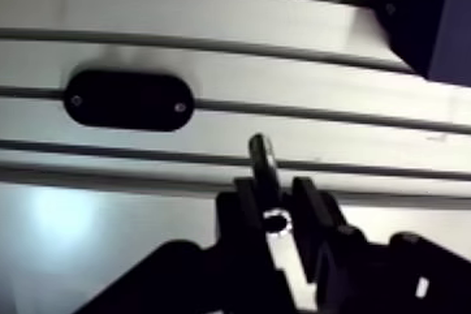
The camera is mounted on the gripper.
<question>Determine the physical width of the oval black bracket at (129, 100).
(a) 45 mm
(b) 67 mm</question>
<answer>a</answer>
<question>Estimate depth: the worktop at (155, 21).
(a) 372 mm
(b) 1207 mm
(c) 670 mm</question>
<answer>a</answer>
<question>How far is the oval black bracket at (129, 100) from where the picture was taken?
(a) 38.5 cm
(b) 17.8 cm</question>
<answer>a</answer>
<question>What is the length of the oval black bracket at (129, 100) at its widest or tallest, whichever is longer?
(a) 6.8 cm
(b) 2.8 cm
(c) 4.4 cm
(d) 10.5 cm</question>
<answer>d</answer>
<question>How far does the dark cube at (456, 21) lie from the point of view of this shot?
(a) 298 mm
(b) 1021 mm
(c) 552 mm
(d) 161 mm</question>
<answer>a</answer>
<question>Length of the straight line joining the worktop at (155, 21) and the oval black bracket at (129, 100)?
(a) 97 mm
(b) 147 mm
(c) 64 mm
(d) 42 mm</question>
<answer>c</answer>
